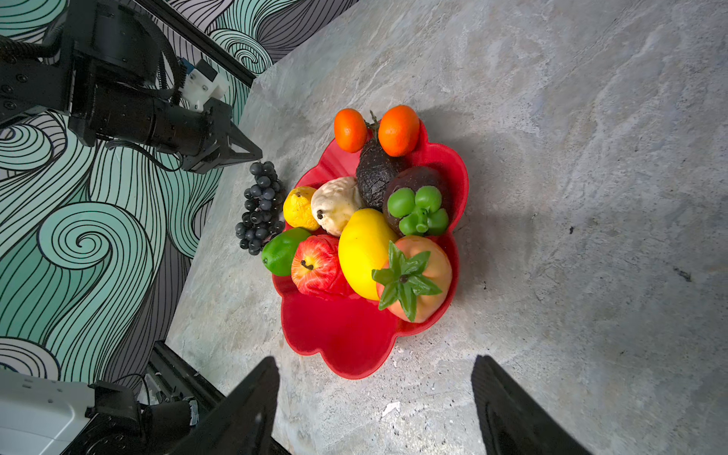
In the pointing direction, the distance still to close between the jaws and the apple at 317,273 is 15.0 cm.
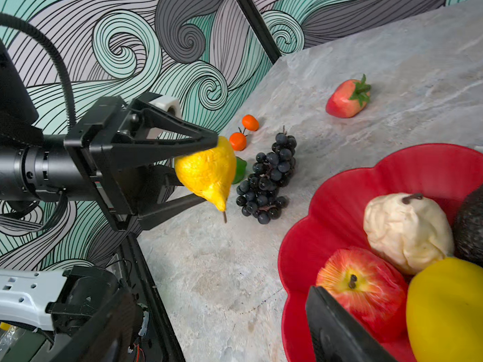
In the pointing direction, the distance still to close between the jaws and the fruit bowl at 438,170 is 14.7 cm.
